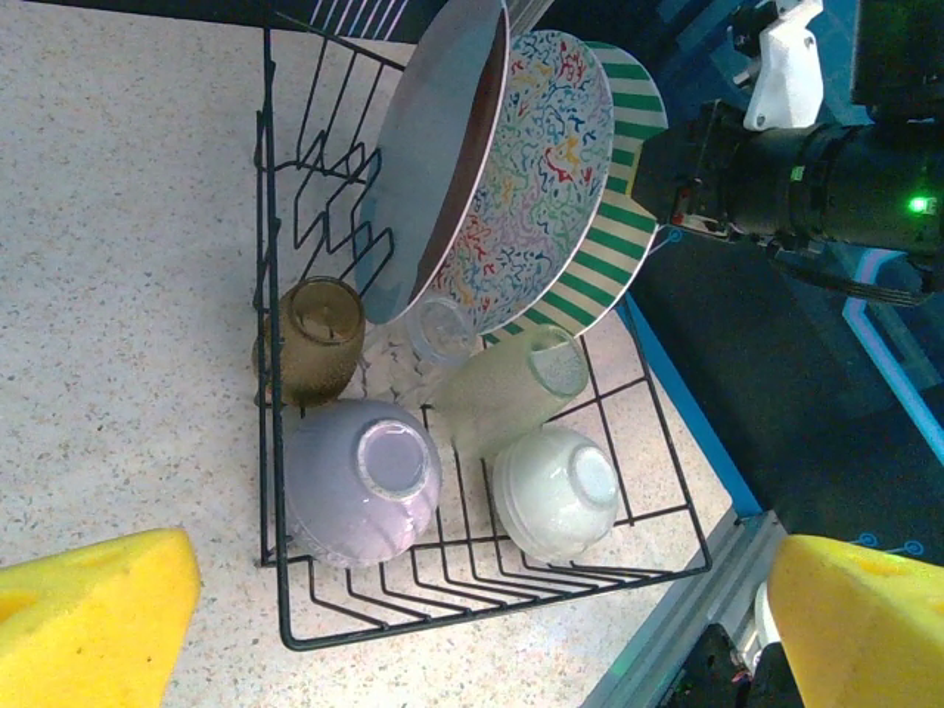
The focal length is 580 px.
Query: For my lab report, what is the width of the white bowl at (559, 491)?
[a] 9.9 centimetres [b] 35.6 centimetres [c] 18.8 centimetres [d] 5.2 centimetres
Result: a
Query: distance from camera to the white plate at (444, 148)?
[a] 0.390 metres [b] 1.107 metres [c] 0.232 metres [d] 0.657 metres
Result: a
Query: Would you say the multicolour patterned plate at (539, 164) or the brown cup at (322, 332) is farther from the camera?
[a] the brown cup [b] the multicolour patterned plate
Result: b
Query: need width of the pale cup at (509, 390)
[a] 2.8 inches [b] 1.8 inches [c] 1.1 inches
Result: a
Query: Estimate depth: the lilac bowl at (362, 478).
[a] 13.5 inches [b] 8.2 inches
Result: a
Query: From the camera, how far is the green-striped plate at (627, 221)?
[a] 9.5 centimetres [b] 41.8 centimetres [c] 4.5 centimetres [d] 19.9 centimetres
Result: b
